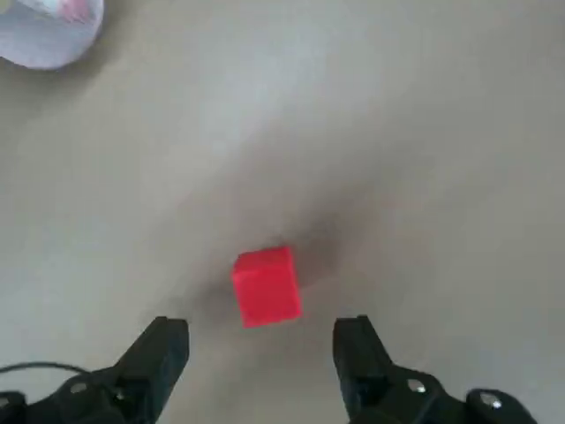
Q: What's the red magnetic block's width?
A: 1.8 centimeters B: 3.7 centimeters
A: B
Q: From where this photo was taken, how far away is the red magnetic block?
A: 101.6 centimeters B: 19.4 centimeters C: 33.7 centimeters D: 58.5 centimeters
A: B
